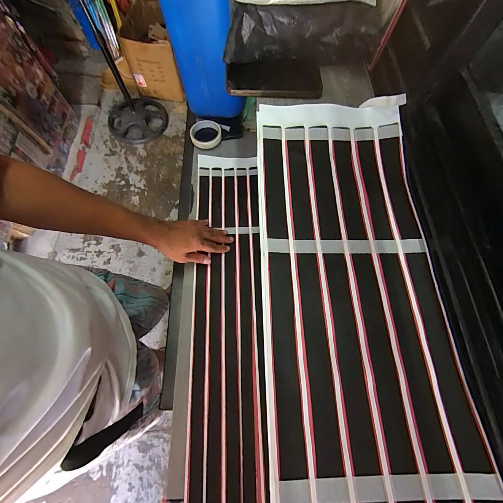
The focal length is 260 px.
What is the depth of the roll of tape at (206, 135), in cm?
77.0
